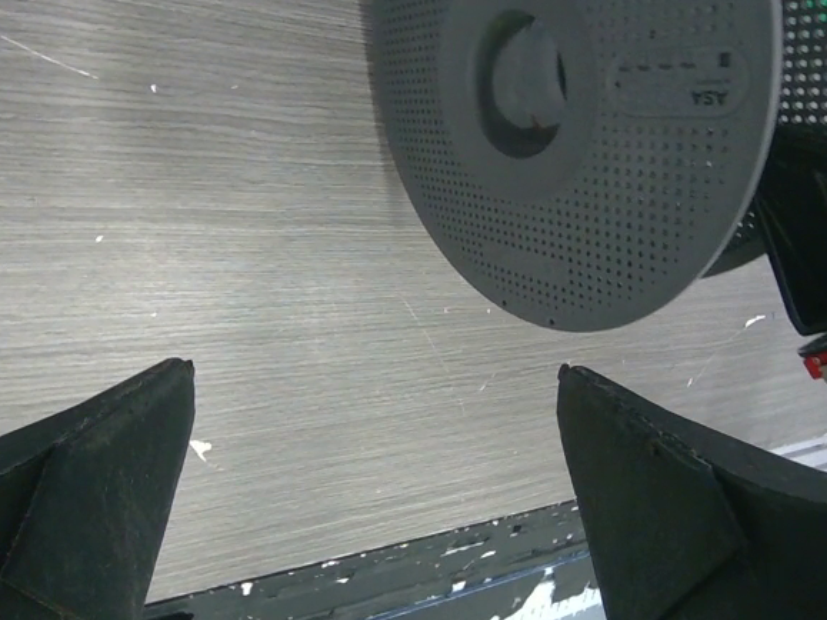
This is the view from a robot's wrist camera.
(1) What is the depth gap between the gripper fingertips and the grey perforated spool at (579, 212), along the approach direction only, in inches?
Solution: 3.5in
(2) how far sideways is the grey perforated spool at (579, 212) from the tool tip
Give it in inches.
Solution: 3.0in to the right
